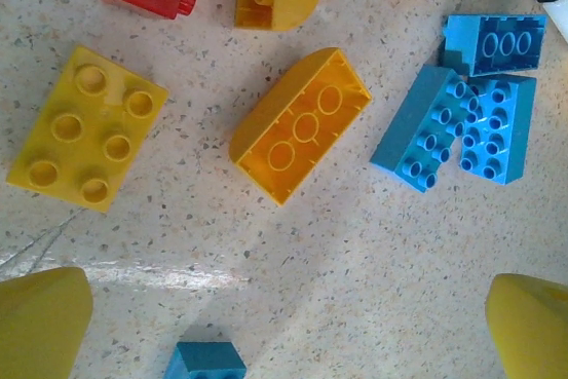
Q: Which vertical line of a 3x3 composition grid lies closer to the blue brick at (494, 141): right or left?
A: right
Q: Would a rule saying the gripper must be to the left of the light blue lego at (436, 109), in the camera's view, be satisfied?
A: yes
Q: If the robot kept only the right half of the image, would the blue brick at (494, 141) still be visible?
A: yes
